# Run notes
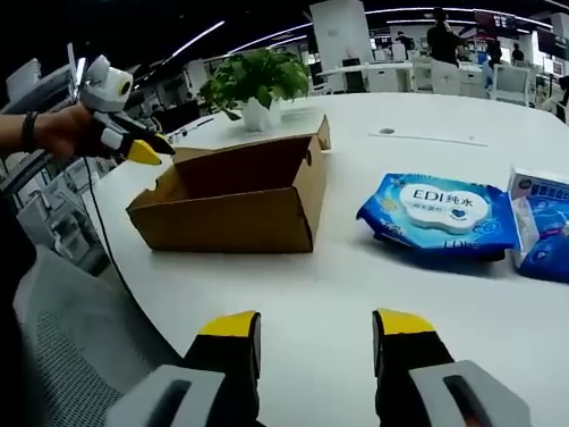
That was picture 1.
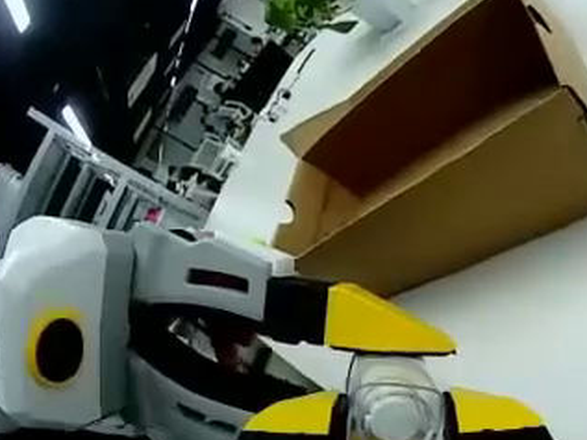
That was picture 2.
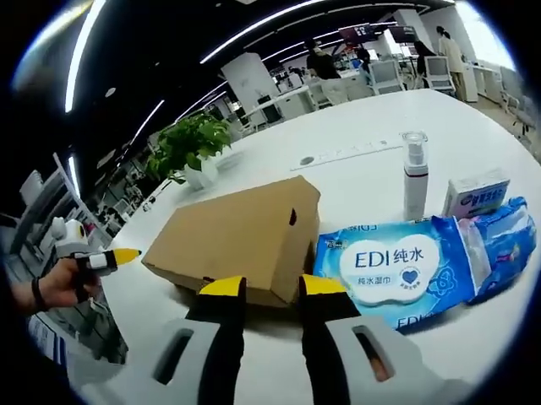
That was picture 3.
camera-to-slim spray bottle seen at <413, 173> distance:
14 centimetres.
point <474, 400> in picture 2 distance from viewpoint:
9 centimetres.
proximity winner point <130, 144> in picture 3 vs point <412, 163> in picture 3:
Point <412, 163> in picture 3.
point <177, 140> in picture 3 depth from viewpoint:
53 centimetres.
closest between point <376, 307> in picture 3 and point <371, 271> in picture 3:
Point <376, 307> in picture 3.
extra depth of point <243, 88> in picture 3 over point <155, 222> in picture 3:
397 centimetres.
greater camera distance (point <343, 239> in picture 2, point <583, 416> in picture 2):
Point <343, 239> in picture 2.
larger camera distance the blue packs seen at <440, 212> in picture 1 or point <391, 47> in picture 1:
Point <391, 47> in picture 1.
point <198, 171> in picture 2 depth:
606 centimetres.
